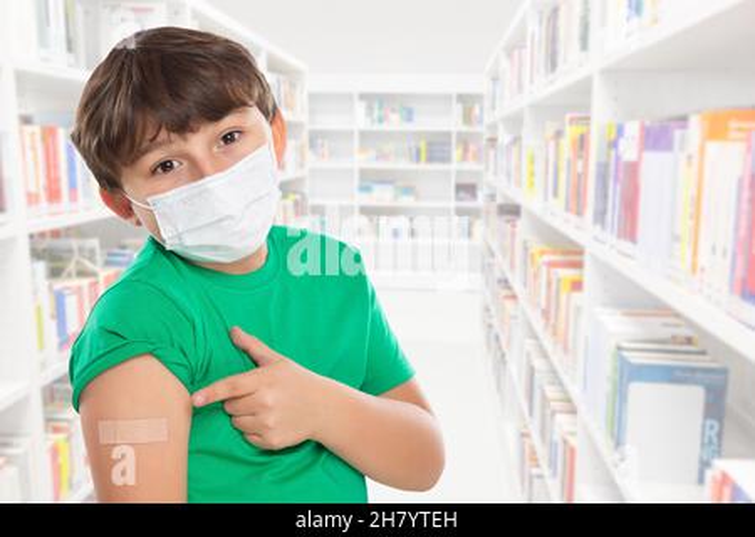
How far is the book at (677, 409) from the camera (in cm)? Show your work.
Endpoints: (670, 354), (671, 483)
True size ≈ 21.6 cm
Size in the image = √((671 − 670)² + (483 − 354)²) = 129 px
Focal length ≈ 620 px
Depth = focal length × true size ÷ size in the image = 620 × 21.6 ÷ 129 = 103.8 cm
